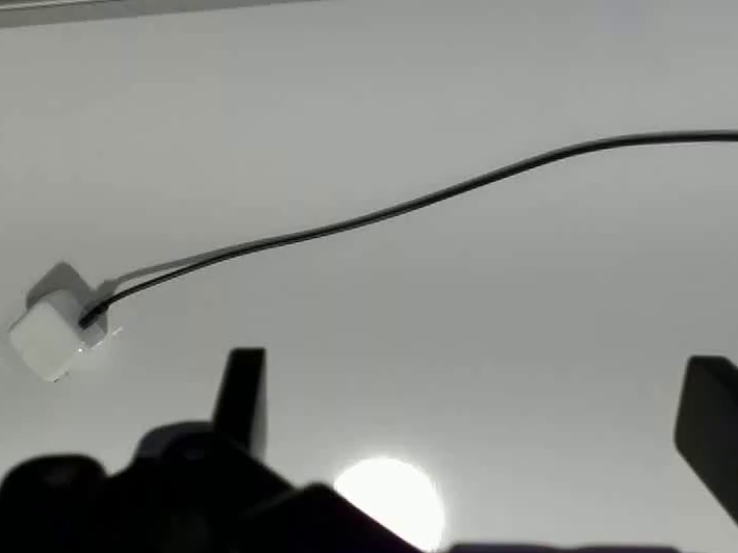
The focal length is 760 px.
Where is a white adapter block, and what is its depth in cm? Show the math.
Location: (48, 339)
Endpoints: (24, 360), (83, 309)
Size in the image = sqrt((83 - 24)^2 + (360 - 309)^2) = 78 px
True size ≈ 5.0 cm
Depth = focal length * true size / size in the image = 760 * 5.0 / 78 = 48.7 cm
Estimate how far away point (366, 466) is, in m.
0.50
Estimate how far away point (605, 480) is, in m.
0.46
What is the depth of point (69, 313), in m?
0.48
